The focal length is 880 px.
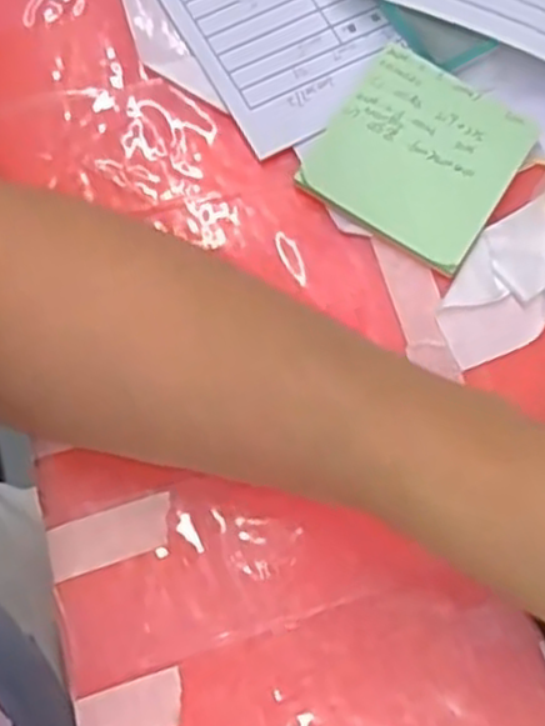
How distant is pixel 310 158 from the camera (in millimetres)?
362

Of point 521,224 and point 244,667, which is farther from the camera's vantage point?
point 521,224

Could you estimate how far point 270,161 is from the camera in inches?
14.59

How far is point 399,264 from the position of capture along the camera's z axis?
0.354m

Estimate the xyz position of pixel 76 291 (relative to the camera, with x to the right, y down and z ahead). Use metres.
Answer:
(-0.060, -0.022, 0.278)

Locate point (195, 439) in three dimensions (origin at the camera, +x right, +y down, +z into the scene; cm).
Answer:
(-2.3, 2.3, 27.3)

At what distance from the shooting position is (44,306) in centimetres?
27.7

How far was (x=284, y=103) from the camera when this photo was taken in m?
0.375

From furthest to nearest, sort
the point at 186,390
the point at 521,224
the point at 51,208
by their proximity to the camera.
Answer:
1. the point at 521,224
2. the point at 51,208
3. the point at 186,390

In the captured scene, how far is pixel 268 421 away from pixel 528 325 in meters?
0.139

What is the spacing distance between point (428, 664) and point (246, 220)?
18.7cm

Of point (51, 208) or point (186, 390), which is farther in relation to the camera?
point (51, 208)

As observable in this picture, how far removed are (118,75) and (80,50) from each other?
0.020 meters

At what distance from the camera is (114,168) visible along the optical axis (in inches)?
14.72

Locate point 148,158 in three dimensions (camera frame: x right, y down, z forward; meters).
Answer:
(-0.052, -0.086, 0.374)

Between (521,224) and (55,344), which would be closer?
(55,344)

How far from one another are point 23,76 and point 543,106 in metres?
0.225

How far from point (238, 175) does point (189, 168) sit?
0.067 ft

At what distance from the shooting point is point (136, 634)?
320mm

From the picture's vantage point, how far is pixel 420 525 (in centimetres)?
23.5

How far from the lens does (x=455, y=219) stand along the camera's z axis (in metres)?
0.351

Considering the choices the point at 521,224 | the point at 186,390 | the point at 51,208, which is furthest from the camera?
the point at 521,224

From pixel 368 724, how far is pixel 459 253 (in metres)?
0.181
